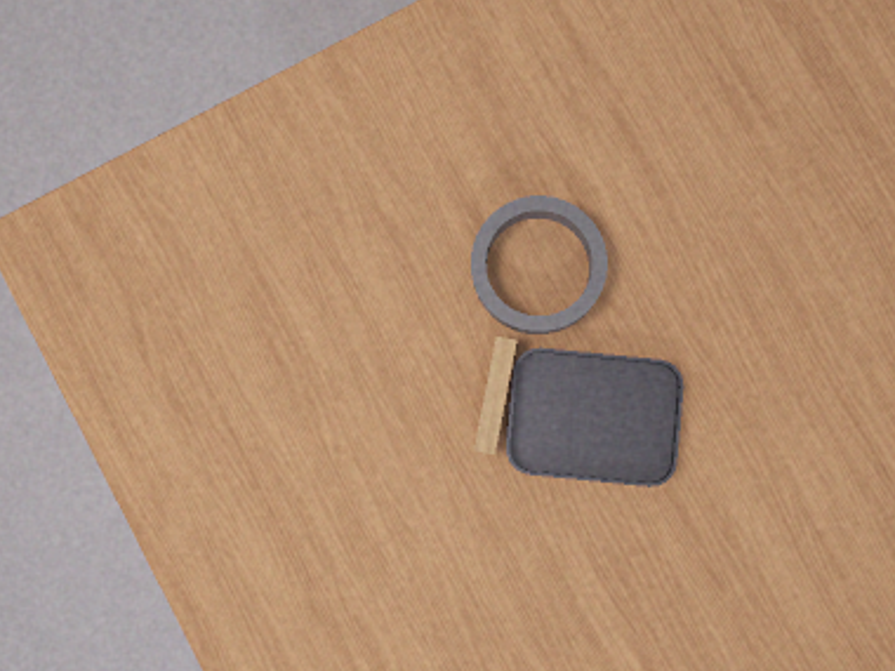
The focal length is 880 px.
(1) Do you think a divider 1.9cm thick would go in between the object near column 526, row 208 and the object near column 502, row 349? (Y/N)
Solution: N
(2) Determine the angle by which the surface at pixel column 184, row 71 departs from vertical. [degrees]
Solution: 90
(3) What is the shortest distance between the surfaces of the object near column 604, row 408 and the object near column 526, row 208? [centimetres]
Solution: 1.1
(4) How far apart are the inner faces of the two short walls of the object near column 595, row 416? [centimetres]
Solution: 11.8
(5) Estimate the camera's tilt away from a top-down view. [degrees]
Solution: 7
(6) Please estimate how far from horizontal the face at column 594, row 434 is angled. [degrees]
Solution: 0
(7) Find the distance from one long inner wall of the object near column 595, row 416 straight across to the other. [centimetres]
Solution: 8.6
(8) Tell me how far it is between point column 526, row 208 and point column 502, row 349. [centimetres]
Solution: 10.2
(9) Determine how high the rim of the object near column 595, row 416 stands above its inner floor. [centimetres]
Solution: 1.0
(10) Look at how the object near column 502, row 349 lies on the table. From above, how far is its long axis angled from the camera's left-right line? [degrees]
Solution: 79
